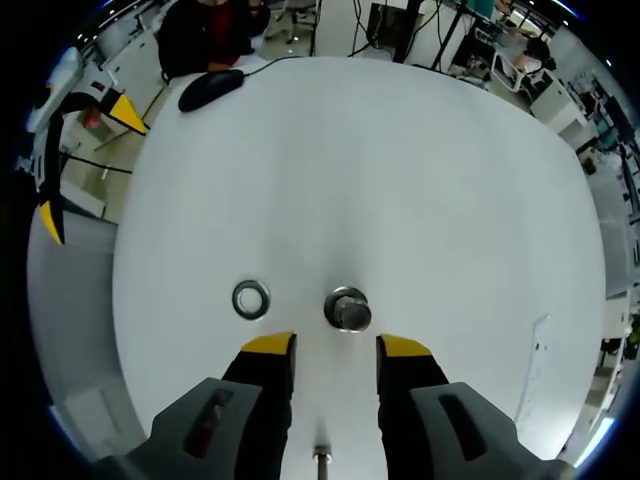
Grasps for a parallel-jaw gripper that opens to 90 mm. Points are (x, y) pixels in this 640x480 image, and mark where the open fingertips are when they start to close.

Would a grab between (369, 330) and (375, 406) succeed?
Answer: No

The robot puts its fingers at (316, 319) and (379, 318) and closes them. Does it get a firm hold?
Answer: Yes

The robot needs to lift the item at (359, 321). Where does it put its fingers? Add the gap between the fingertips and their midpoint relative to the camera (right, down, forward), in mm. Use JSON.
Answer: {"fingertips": [[320, 313], [376, 308]], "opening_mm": 38, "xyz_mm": [14, 45, 137]}

